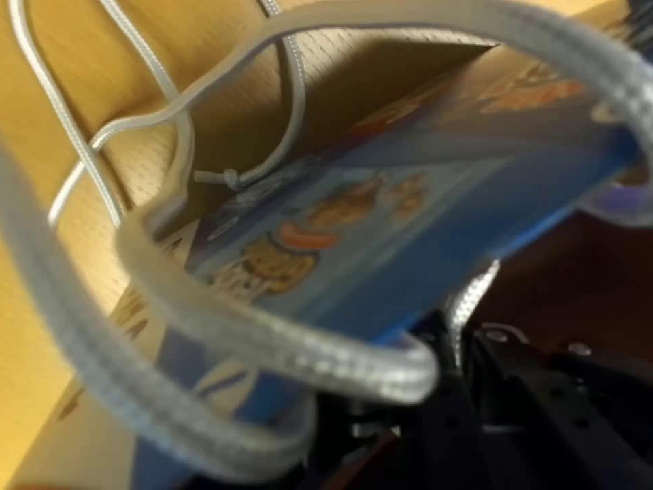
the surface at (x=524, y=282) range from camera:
32.7 cm.
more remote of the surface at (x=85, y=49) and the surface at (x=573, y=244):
The surface at (x=573, y=244).
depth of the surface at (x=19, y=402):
29.6 cm.
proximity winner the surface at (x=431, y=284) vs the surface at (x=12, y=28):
The surface at (x=431, y=284).
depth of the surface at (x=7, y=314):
27.9 cm.
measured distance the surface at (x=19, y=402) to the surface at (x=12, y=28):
20.4 cm.
